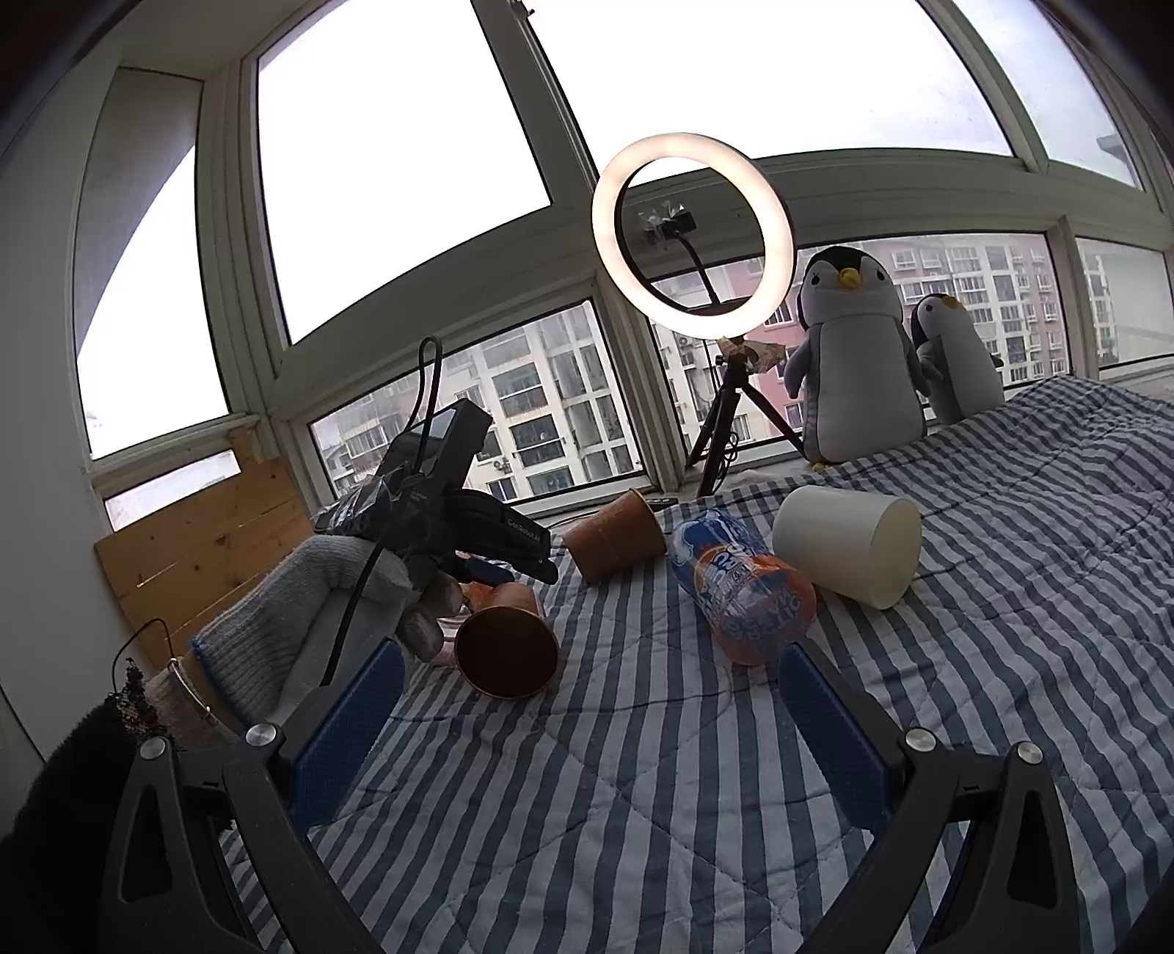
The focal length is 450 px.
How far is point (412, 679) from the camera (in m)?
0.37
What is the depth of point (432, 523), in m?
0.24
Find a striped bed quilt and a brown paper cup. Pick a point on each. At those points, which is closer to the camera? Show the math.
Striped bed quilt: pixel (654, 803), depth ~ 18.8 cm
Brown paper cup: pixel (621, 534), depth ~ 42.8 cm
Compare the depths: 18.8 < 42.8
Closer to the camera: striped bed quilt
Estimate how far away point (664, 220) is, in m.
0.50
